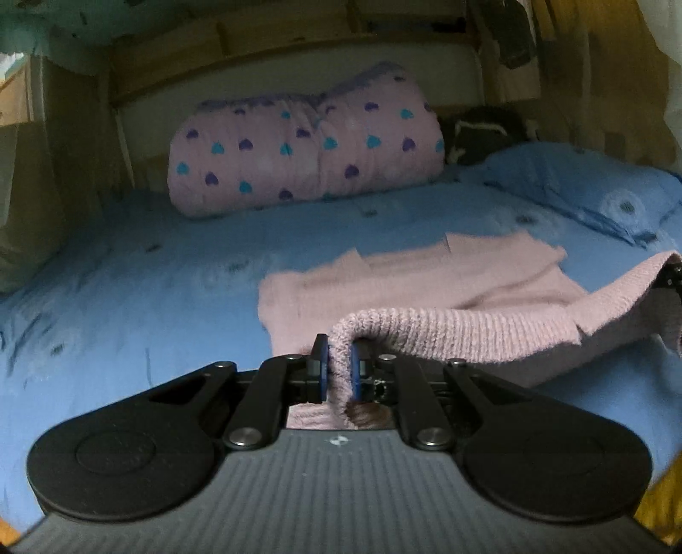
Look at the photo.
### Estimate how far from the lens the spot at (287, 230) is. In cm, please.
approximately 73.9 centimeters

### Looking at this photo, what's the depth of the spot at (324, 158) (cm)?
approximately 86.0 centimeters

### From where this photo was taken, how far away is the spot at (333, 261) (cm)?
approximately 54.4 centimeters

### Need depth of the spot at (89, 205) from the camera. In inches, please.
approximately 40.7 inches

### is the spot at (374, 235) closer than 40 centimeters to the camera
nope

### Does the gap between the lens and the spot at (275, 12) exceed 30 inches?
yep

